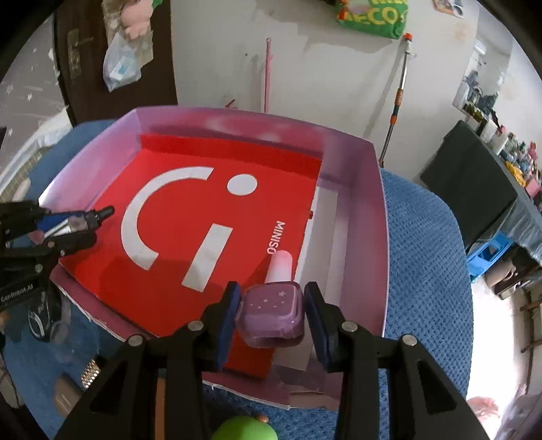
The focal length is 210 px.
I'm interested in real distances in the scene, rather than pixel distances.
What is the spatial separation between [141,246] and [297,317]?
157mm

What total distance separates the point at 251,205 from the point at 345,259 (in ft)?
0.338

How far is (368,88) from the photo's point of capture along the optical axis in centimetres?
82.7

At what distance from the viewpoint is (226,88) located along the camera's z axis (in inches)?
41.29

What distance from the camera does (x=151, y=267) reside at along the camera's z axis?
0.520 feet

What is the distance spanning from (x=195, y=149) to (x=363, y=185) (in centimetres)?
20.0

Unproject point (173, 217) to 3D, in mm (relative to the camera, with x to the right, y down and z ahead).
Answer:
(-97, -17, 190)

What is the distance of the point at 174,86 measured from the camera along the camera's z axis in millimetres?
1049

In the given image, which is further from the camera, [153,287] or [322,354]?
[153,287]

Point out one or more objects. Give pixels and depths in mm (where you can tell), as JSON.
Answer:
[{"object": "shallow pink box", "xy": [379, 209], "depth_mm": 131}, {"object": "purple nail polish bottle", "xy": [273, 314], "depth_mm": 95}, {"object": "green ball", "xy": [242, 427]}]

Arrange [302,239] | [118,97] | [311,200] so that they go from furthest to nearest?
[118,97] → [311,200] → [302,239]

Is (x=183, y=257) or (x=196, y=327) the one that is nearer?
(x=196, y=327)

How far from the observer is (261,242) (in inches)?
7.10

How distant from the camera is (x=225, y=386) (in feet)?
0.295

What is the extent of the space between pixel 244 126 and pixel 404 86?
3.721 ft

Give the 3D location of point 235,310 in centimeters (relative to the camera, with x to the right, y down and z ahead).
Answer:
(-1.8, 3.9, 10.1)

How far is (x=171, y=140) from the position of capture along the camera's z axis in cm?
22.8

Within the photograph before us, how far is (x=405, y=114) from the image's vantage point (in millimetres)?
855
